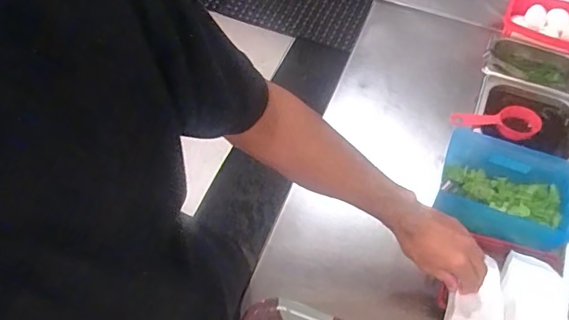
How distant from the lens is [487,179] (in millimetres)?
770

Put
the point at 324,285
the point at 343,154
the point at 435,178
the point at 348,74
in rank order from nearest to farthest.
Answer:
1. the point at 343,154
2. the point at 324,285
3. the point at 435,178
4. the point at 348,74

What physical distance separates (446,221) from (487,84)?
1.173 ft

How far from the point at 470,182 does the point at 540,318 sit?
0.764 ft

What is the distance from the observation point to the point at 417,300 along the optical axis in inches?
28.06

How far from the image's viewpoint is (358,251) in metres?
0.761

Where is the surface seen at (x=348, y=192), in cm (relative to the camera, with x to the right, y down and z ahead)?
(7.7, 3.9, 55.9)

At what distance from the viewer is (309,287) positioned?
731mm

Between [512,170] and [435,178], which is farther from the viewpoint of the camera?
[435,178]

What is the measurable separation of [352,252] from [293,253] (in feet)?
0.315

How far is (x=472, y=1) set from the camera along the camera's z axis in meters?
1.008

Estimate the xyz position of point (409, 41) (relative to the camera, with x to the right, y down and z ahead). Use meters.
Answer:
(0.273, -0.257, 1.018)

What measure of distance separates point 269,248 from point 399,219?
248 mm

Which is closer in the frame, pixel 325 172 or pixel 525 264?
pixel 325 172

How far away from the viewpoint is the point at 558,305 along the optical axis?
2.059 ft

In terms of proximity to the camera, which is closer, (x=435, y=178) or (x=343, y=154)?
(x=343, y=154)

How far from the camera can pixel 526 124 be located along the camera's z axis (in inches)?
30.94

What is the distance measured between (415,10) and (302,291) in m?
0.670

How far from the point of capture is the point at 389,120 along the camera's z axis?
880 mm

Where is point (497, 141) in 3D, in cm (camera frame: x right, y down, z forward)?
(34.7, -3.1, 74.9)

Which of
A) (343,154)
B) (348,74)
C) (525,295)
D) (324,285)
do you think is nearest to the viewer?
(343,154)

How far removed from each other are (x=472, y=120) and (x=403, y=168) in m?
0.148

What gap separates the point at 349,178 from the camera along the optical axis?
55.0cm
